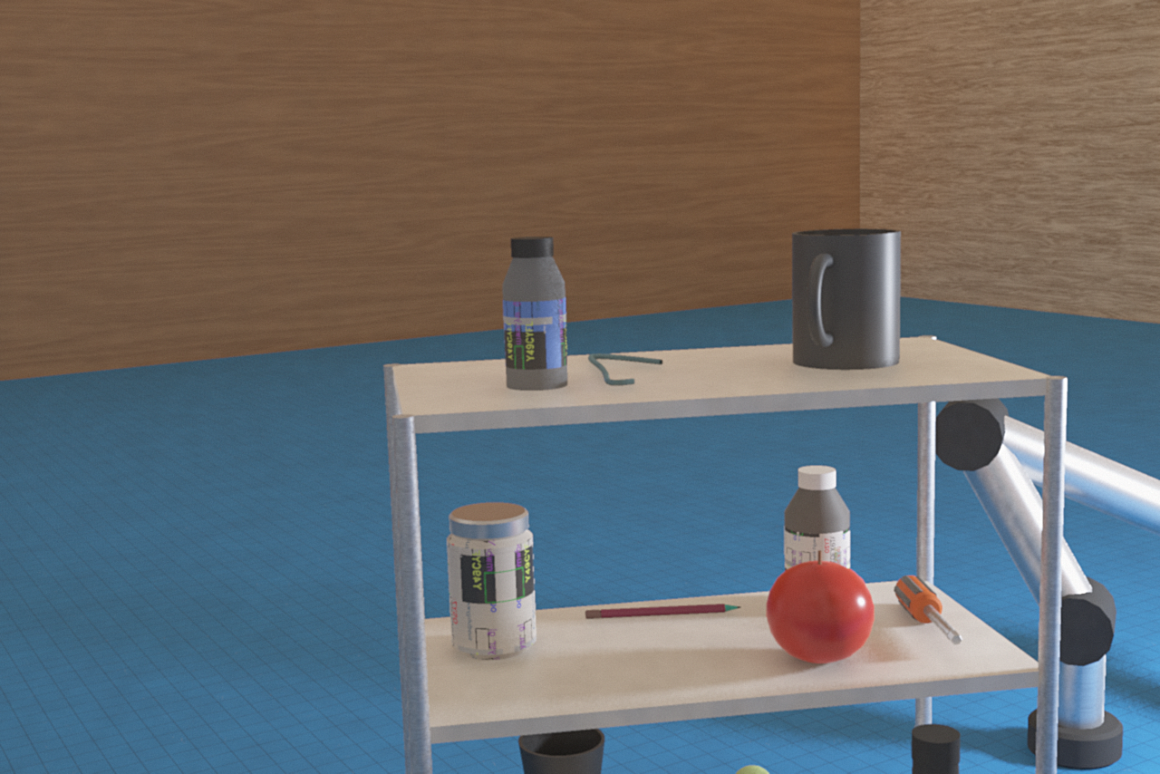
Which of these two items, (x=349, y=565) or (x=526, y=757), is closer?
(x=526, y=757)

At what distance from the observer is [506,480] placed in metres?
2.620

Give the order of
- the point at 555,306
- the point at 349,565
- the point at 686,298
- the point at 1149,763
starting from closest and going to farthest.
1. the point at 555,306
2. the point at 1149,763
3. the point at 349,565
4. the point at 686,298

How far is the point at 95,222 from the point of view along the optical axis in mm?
4090

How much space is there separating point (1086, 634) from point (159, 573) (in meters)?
1.337

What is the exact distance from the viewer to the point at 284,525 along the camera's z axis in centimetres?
235.4

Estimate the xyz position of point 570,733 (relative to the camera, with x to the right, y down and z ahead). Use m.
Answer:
(-0.009, 0.316, 1.296)

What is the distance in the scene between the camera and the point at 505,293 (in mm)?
995

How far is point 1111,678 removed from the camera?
1.588 m

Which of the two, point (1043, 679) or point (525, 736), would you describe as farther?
point (525, 736)

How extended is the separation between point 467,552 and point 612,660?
0.135m

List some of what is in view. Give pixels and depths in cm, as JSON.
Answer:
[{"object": "pen", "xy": [659, 611], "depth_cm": 115.8}, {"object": "mug", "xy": [845, 298], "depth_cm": 103.3}]

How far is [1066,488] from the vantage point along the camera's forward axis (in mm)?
1389

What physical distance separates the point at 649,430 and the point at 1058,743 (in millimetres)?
1716

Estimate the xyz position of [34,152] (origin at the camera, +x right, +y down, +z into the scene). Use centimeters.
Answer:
(-152.5, -65.5, 398.2)

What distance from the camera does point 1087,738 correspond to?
135.6 centimetres

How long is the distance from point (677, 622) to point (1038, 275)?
403.1cm

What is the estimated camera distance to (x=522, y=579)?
3.503 feet
